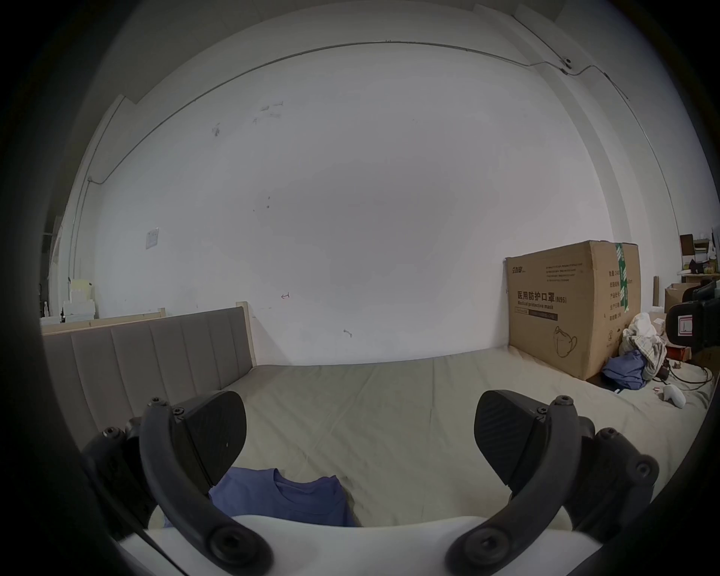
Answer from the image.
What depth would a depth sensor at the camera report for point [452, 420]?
about 48.6cm
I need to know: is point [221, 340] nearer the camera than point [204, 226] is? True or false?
true
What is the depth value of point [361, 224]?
about 110.1cm
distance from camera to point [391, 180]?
about 108.6cm
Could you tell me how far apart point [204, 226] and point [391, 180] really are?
about 127.8cm
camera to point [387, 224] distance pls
about 109.1cm
